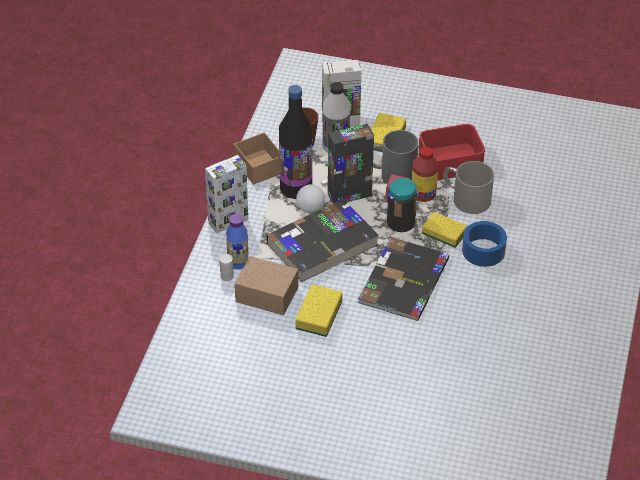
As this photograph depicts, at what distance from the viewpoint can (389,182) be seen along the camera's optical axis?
3.743m

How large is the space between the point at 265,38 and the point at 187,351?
7.394 ft

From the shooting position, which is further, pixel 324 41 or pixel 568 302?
pixel 324 41

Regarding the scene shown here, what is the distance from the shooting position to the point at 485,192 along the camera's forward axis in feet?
12.127

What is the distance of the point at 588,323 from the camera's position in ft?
11.490

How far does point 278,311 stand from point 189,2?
2.370 meters

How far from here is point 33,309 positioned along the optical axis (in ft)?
15.180

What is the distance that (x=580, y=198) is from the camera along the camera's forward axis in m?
3.775

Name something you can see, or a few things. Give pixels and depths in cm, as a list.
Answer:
- bottle (295, 146): 365.2 cm
- box (226, 192): 361.9 cm

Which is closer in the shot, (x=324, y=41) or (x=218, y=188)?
(x=218, y=188)

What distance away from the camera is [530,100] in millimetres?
4020

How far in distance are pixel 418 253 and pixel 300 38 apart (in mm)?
2021

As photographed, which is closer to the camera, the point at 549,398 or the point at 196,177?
the point at 549,398

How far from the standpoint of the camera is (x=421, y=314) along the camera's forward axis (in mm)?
3517

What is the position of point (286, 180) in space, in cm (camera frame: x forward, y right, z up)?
(373.6, -7.7, 13.7)

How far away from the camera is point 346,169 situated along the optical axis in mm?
3685

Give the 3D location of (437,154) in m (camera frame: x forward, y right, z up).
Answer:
(3.874, 0.281, 0.205)

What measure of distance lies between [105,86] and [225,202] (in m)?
1.800
